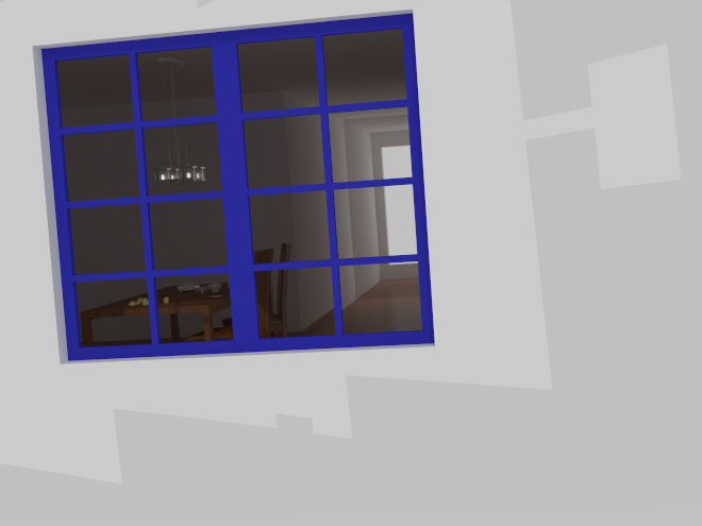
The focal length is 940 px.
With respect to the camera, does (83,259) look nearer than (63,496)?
No

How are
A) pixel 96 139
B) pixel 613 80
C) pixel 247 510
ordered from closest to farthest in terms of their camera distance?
pixel 613 80
pixel 247 510
pixel 96 139

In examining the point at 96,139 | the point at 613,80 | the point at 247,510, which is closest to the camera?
the point at 613,80

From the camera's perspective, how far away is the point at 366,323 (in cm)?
1046

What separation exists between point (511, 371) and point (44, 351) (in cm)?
209

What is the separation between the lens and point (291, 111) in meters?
4.13

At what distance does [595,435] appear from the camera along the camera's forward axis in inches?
156

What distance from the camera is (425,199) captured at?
13.1ft

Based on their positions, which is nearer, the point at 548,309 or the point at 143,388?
the point at 548,309

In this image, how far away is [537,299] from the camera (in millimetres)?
3951

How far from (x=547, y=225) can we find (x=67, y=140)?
22.8 ft

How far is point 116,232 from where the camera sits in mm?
9680

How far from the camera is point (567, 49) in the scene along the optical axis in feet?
12.7

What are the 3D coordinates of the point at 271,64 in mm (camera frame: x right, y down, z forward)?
(-634, -1593, 7546)

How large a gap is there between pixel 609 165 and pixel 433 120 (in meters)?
0.75

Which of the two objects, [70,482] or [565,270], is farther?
[70,482]

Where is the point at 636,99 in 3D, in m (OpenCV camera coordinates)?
(1.17, -0.67, 3.83)

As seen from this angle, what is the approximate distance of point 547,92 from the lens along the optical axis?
388 centimetres

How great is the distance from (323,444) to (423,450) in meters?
0.44

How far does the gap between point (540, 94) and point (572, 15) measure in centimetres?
34

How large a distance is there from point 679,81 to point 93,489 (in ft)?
10.2

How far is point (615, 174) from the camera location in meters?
3.87

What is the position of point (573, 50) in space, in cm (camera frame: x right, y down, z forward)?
(92, -88, 386)
